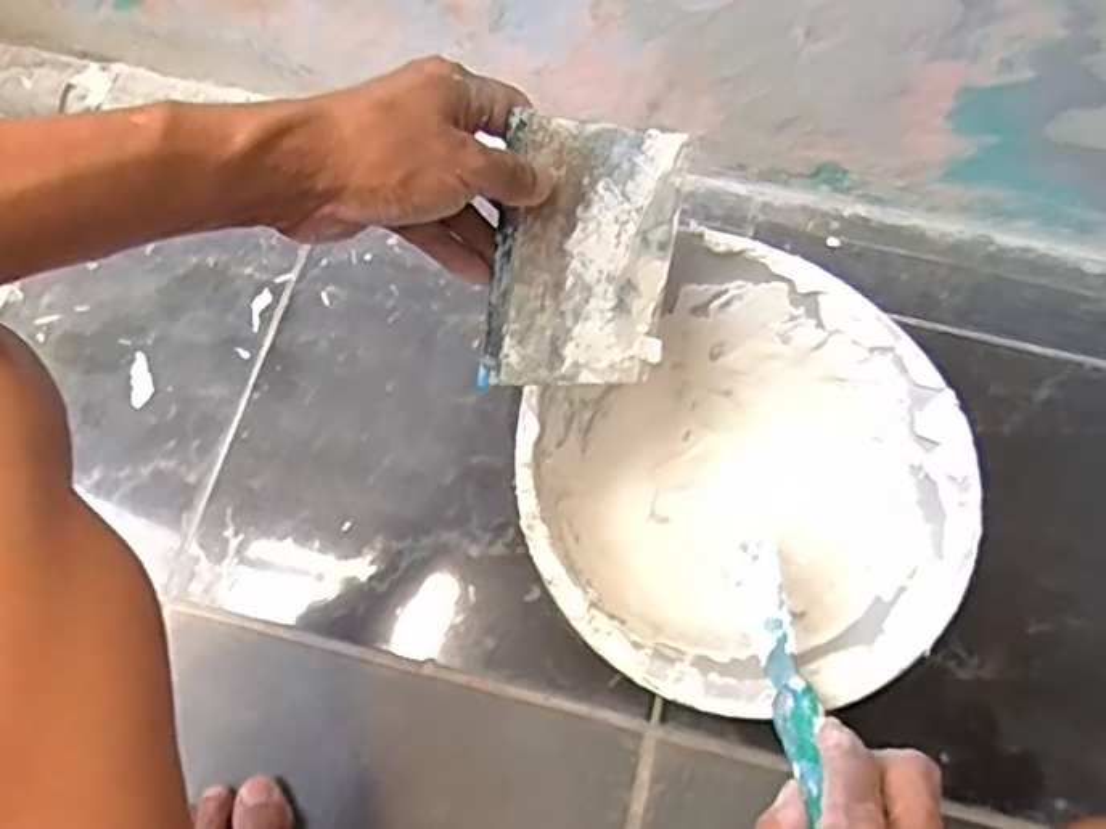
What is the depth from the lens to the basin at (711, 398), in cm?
50.8
